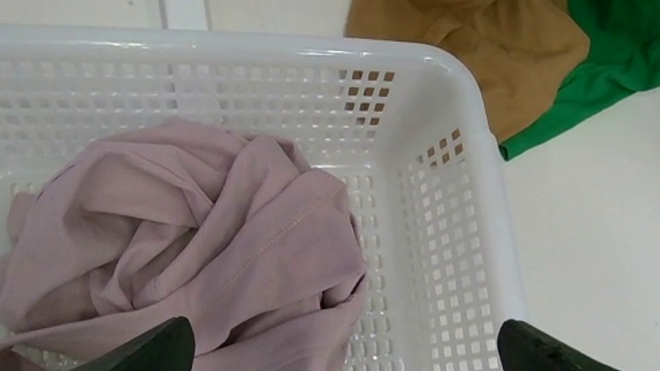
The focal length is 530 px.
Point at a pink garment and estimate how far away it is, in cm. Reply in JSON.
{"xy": [203, 223], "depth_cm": 30.6}
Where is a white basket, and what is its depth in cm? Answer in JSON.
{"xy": [386, 114], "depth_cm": 36.5}
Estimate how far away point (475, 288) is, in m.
0.320
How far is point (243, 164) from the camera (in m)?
0.314
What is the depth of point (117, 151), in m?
0.289
